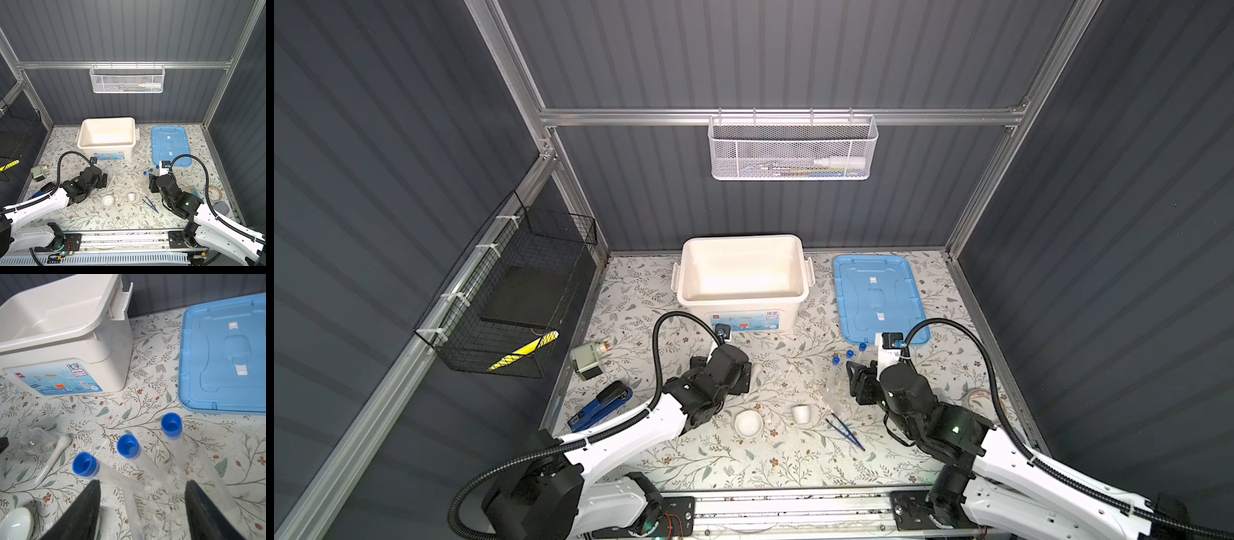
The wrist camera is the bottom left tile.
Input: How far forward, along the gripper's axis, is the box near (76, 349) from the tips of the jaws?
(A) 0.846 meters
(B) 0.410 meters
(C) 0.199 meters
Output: (C)
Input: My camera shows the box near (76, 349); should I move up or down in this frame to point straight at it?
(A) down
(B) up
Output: (B)
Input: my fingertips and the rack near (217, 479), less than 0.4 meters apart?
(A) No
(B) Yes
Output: (B)
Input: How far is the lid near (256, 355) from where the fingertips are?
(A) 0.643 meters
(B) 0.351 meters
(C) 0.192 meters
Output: (B)
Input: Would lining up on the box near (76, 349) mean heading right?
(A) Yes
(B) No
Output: (B)
